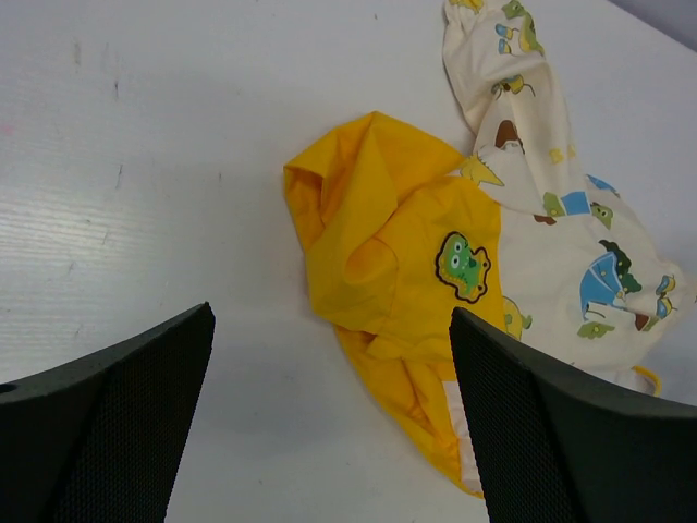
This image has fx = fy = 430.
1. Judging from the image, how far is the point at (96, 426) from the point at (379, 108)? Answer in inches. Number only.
14
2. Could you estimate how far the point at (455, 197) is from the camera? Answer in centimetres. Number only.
32
